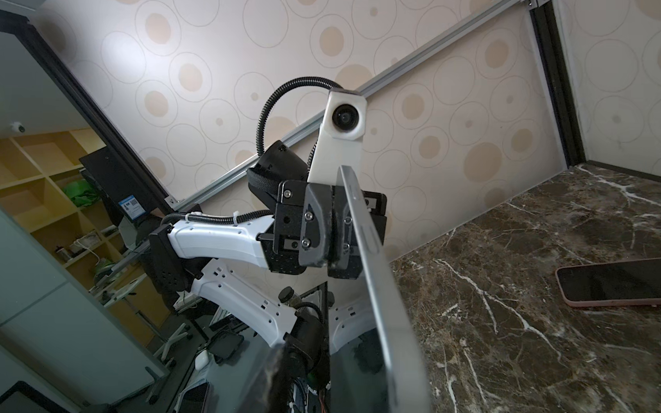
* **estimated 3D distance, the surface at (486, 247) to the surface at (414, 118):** 34 cm
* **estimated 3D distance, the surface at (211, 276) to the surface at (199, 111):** 42 cm
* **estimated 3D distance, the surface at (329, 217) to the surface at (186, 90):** 66 cm
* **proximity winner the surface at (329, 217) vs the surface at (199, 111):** The surface at (329, 217)
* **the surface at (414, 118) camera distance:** 68 cm
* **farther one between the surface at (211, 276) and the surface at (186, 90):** The surface at (186, 90)
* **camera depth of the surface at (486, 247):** 61 cm
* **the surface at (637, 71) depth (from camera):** 49 cm
